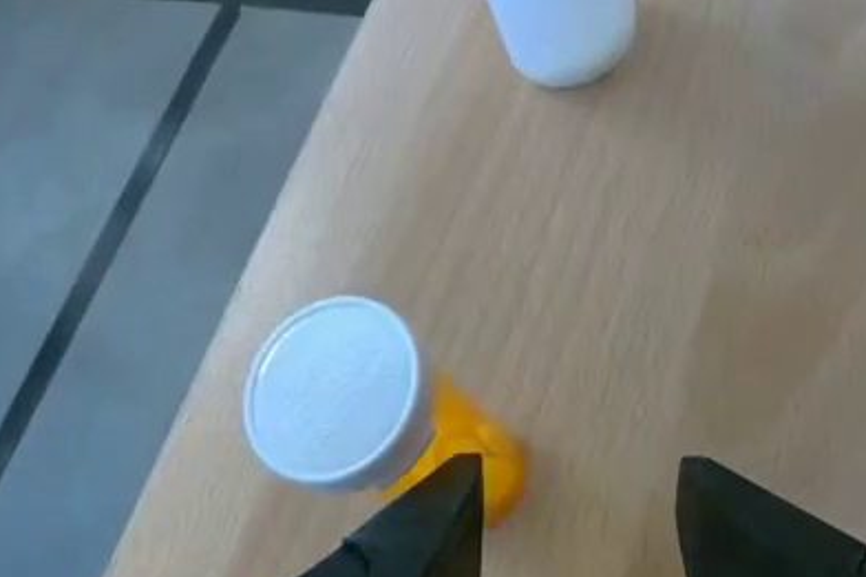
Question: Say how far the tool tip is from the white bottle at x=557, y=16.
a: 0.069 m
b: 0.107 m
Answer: b

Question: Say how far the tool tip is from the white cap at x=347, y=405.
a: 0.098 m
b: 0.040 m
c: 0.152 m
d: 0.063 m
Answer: b

